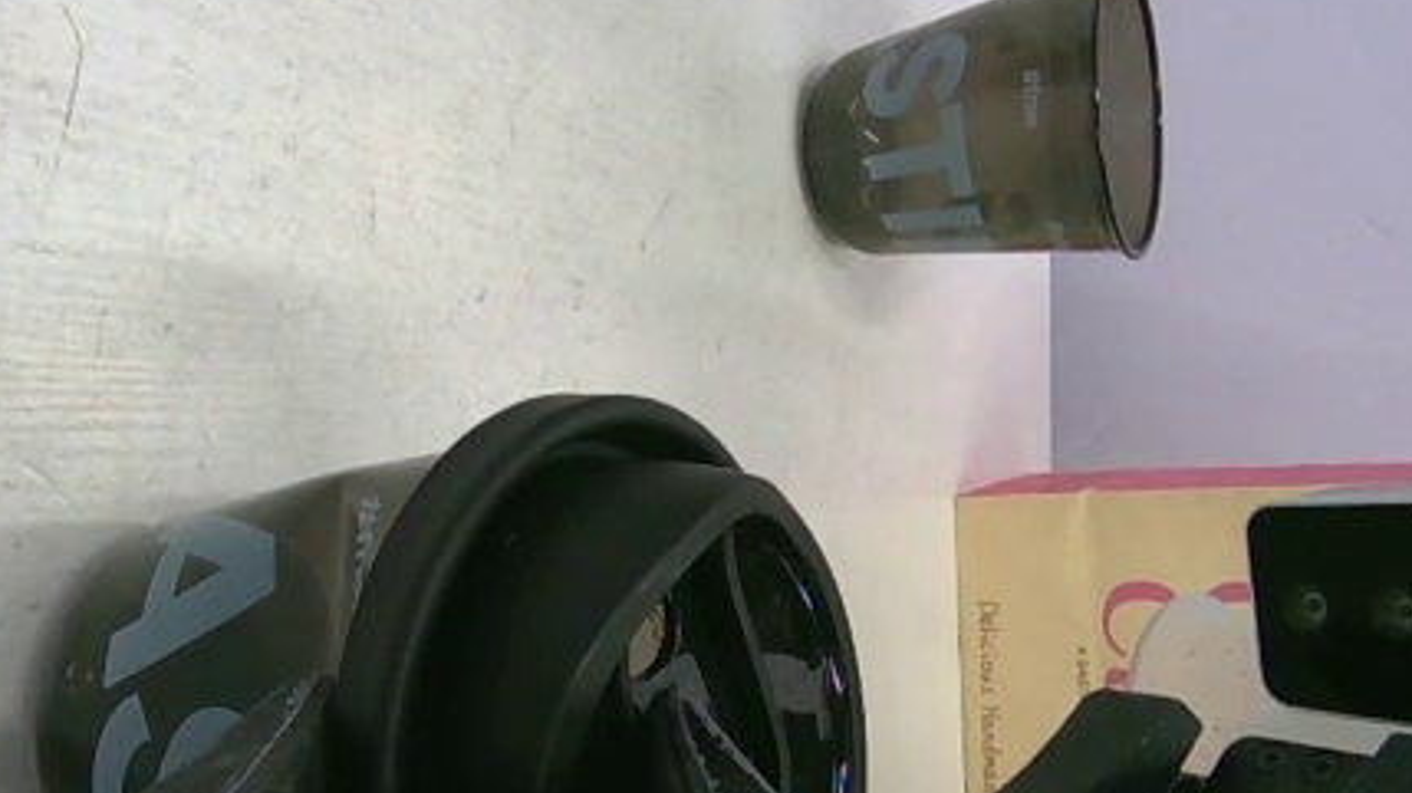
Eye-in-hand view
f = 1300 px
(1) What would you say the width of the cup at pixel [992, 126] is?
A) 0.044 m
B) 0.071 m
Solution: B
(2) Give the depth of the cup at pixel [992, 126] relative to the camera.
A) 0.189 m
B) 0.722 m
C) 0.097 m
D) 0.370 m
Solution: D
